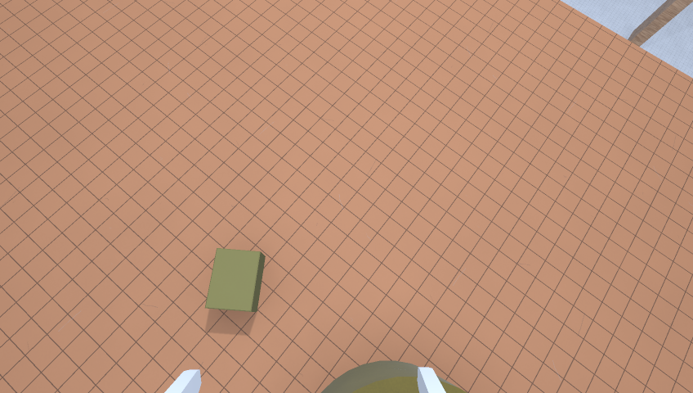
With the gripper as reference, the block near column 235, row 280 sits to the left.
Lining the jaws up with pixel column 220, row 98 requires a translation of 3 inches left and 3 inches up.
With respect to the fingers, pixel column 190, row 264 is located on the left.
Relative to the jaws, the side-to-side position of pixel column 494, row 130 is 4 inches right.
